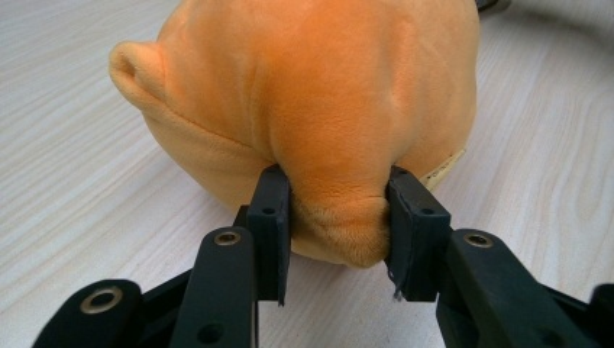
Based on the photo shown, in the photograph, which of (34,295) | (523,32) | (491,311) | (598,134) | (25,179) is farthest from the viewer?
(523,32)

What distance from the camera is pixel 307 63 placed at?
0.09 m

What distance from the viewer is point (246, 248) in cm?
6.7

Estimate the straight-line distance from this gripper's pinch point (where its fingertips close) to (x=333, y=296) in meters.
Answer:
0.05

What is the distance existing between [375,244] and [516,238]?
105 millimetres

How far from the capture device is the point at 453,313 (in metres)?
0.07

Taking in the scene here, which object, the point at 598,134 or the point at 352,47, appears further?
the point at 598,134

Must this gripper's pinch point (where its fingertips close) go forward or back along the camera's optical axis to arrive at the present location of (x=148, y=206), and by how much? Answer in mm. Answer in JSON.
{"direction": "forward", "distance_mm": 47}

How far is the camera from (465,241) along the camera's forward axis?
0.07 meters

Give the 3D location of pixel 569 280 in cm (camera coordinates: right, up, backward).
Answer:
(11.6, -4.7, -13.8)

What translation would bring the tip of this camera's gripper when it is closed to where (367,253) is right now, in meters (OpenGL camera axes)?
(0.007, -0.014, 0.027)

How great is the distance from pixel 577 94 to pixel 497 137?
0.08m

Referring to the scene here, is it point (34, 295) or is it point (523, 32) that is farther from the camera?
point (523, 32)

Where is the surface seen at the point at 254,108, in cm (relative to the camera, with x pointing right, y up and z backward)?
(-1.5, 1.8, -8.7)

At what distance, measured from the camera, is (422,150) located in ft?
0.33

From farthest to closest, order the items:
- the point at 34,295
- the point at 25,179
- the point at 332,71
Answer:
1. the point at 25,179
2. the point at 34,295
3. the point at 332,71

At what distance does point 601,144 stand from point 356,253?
0.20 meters

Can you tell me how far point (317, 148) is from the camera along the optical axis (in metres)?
0.08

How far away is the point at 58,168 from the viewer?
0.575 ft

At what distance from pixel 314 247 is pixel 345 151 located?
0.03 metres

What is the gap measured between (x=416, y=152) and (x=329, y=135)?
3.4 cm

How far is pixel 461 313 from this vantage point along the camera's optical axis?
67 millimetres

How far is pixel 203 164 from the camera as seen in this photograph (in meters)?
0.11

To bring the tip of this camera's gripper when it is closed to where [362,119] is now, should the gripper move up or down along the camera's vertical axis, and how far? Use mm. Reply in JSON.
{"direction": "up", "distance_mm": 21}

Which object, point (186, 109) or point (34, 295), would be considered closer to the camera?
point (186, 109)

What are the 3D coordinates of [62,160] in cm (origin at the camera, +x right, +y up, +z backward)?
(-14.0, 0.8, -17.9)

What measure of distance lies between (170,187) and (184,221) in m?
0.02
